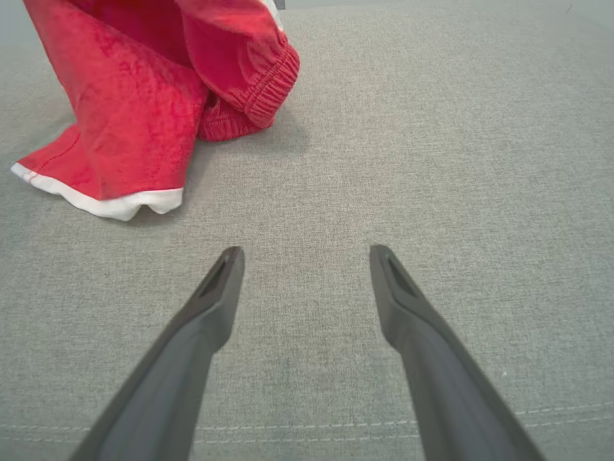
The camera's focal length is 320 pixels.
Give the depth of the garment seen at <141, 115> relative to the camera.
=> Approximately 19 cm
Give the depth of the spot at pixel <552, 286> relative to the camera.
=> Approximately 18 cm
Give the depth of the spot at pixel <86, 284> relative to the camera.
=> Approximately 18 cm
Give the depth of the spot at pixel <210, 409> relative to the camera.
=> Approximately 16 cm
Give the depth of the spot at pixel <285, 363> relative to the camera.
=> Approximately 16 cm
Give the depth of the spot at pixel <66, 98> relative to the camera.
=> Approximately 27 cm
